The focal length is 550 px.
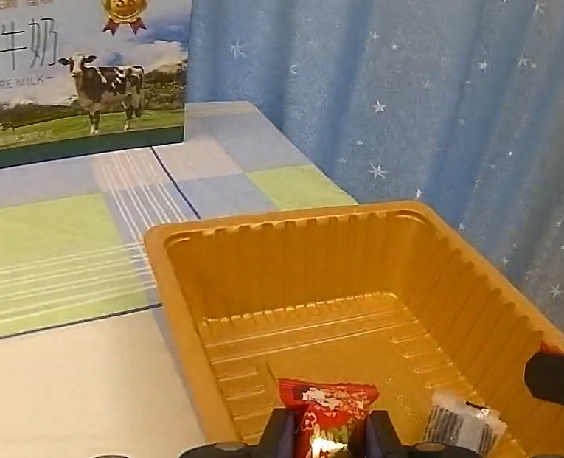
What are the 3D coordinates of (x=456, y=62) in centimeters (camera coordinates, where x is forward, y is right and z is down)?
(81.6, 26.9, -26.8)

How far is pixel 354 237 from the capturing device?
1.305 feet

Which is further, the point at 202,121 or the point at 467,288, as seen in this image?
the point at 202,121

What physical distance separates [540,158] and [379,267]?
730 millimetres

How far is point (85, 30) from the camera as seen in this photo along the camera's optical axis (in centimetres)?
50.9

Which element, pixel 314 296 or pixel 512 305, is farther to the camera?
pixel 314 296

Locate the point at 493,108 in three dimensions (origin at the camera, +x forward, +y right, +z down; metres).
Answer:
(0.924, 0.372, -0.224)

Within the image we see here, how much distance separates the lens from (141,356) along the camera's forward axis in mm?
339

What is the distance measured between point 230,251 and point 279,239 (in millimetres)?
35

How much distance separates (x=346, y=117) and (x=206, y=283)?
56.2 cm

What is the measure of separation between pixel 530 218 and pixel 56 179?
2.925ft

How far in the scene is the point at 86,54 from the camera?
0.521 metres

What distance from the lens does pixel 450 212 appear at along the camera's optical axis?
103.3 centimetres

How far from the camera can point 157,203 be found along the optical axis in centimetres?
49.6

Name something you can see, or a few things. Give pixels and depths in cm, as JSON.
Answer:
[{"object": "table", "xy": [37, 380], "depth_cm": 30.8}, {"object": "milk box", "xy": [63, 67], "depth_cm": 51.8}, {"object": "red candy", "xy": [329, 444], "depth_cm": 13.3}, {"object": "blue curtain", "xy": [495, 7], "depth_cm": 80.5}, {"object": "silver-and-black packet", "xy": [461, 425], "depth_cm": 28.3}, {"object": "orange tray", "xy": [347, 257], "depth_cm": 40.0}]

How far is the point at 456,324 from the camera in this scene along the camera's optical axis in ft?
1.188

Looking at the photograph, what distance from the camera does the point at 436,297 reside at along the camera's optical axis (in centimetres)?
38.2

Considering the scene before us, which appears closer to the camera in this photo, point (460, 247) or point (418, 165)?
point (460, 247)
